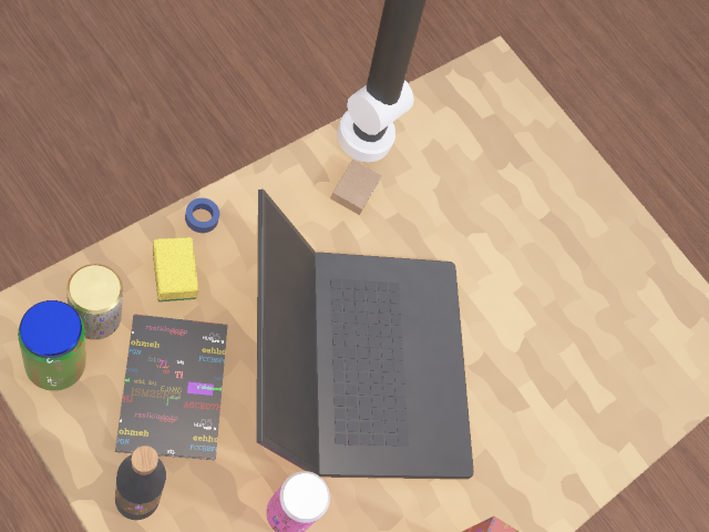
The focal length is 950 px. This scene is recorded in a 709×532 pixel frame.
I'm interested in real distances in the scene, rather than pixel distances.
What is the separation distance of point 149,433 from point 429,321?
464 mm

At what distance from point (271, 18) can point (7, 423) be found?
136.6 centimetres

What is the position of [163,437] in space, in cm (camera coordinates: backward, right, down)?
(-132.5, -26.7, 23.9)

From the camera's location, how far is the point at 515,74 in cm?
176.7

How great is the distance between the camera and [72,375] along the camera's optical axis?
4.244 feet

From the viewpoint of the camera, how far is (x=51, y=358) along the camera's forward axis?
1.210 meters

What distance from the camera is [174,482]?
51.78 inches

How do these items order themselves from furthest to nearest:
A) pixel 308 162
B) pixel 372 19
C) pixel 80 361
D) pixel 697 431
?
pixel 372 19 → pixel 697 431 → pixel 308 162 → pixel 80 361

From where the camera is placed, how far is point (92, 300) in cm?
128.0

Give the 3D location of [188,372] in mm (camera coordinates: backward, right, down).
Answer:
(-1372, -239, 154)

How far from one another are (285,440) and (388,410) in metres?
0.227

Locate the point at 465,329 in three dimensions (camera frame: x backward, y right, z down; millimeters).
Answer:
(-1522, 178, 102)

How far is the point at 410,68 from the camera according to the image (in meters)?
2.823

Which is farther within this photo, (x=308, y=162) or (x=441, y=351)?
(x=308, y=162)

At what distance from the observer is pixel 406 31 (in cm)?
135.6

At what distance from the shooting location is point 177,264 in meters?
1.411

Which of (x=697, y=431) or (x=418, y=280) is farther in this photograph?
(x=697, y=431)

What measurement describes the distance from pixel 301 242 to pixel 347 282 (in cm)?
10.5

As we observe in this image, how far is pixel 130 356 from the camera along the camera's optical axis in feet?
4.467

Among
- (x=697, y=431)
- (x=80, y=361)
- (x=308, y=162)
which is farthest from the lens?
(x=697, y=431)

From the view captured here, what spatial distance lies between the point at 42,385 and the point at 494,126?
89.1cm

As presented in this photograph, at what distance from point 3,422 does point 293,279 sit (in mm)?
1081

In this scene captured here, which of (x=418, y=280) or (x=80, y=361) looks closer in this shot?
(x=80, y=361)
